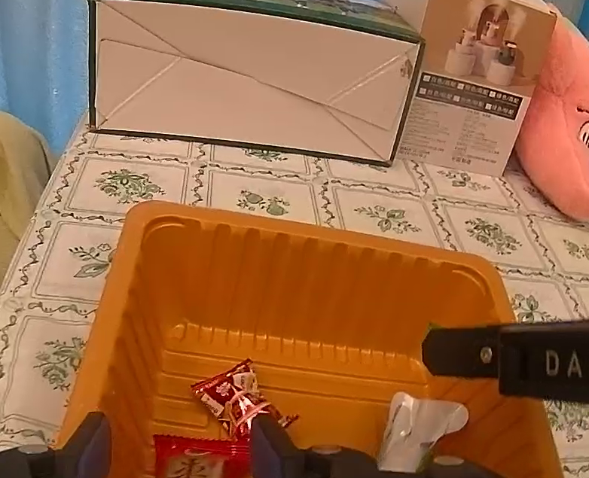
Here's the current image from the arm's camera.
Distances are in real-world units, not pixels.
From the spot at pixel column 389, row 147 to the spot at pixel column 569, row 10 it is 39cm.
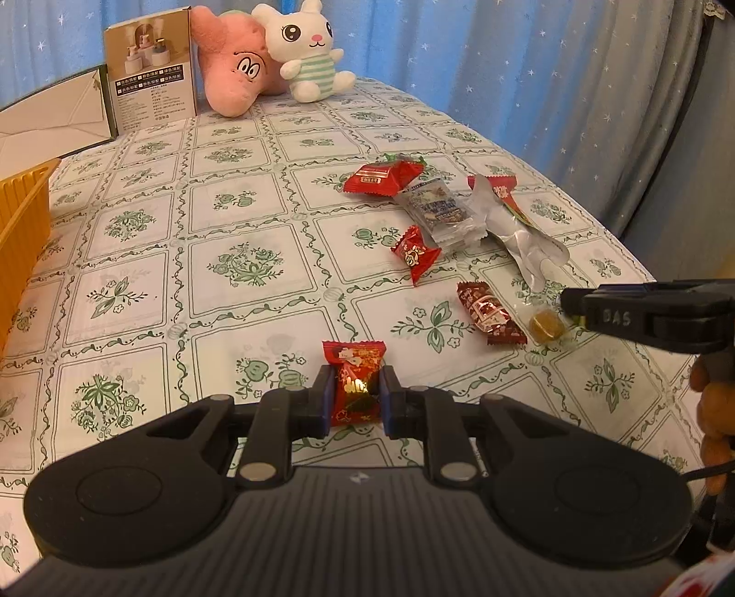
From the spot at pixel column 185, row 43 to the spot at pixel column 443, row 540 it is 57cm.
